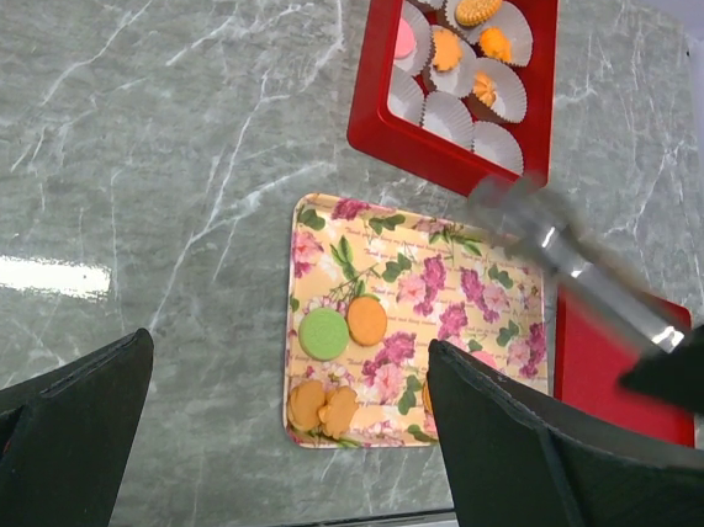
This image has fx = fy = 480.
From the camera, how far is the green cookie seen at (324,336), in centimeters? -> ~40.8 cm
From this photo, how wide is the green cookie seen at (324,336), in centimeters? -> ~4.4 cm
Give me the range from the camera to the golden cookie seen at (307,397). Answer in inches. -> ~14.9 in
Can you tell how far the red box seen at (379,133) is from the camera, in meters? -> ~0.427 m
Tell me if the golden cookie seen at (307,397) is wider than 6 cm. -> no
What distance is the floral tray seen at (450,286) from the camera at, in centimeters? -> ~48.0 cm
